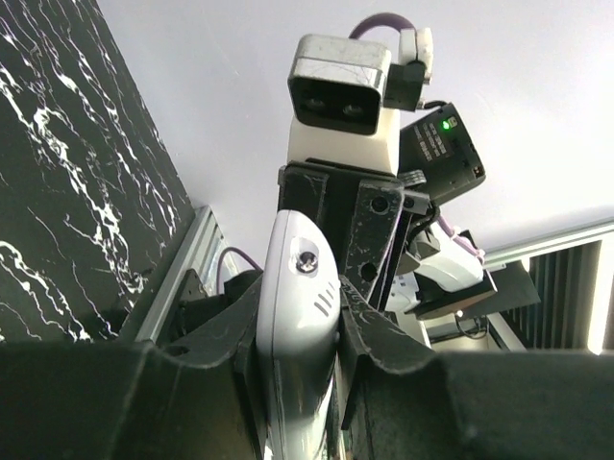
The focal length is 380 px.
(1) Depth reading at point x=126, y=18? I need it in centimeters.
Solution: Point x=126, y=18 sits about 58.0 centimetres away.
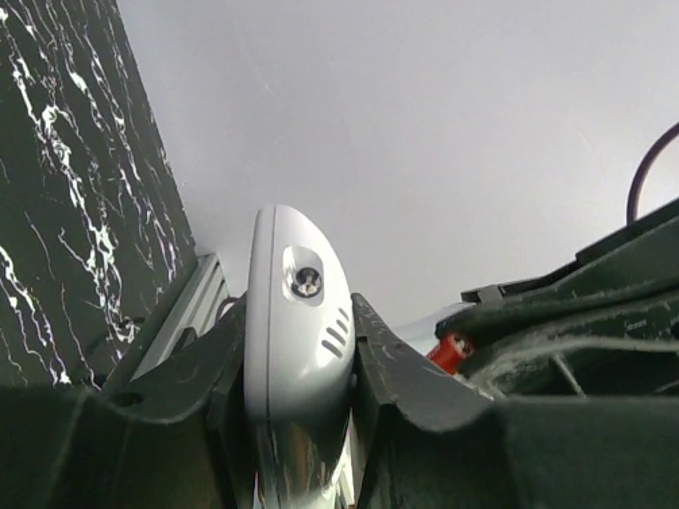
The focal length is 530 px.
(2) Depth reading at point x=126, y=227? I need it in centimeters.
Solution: Point x=126, y=227 sits about 51.1 centimetres away.
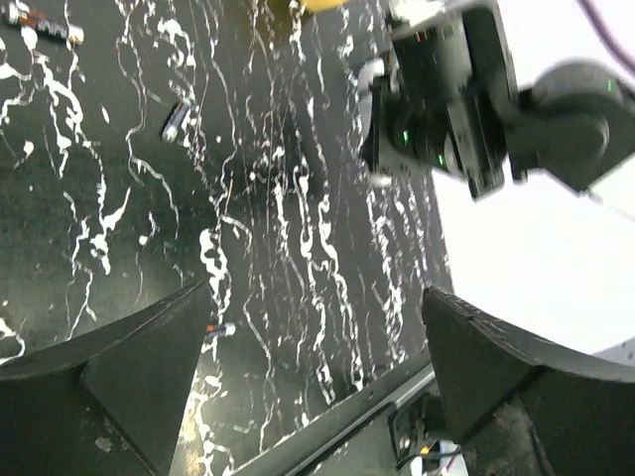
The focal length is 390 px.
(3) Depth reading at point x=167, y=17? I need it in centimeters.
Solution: Point x=167, y=17 sits about 33.9 centimetres away.
